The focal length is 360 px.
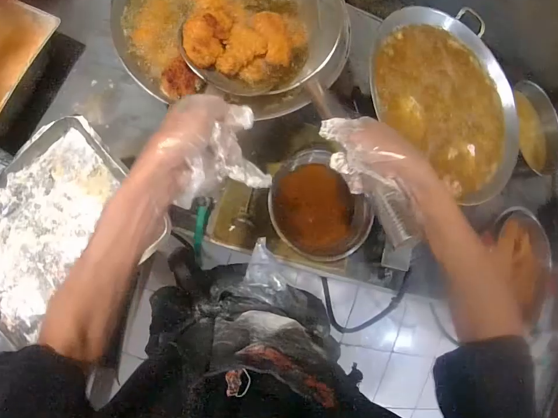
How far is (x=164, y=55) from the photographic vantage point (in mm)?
585

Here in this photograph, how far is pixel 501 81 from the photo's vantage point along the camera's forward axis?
79.3 centimetres

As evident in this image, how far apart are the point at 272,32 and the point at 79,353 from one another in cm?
63.3

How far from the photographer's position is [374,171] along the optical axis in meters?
0.392

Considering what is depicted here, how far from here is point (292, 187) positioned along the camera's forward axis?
826mm

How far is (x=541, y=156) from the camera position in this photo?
112.1 centimetres

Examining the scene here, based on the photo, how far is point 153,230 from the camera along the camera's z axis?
324 mm

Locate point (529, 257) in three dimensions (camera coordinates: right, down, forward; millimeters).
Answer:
(832, 181, 974)

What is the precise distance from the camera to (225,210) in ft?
3.130

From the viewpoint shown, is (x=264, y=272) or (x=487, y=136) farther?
(x=487, y=136)

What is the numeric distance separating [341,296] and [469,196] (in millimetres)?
925

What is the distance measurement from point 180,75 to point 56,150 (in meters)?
0.261

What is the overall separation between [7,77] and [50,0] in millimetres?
288

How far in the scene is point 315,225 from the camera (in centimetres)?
84.5

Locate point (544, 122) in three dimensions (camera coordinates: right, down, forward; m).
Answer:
(1.049, -0.301, 1.093)

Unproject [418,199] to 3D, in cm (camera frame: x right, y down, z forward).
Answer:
(15.4, -0.8, 37.5)

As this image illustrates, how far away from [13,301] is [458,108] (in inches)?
40.40

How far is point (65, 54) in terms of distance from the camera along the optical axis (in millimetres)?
757

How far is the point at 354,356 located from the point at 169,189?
5.181ft
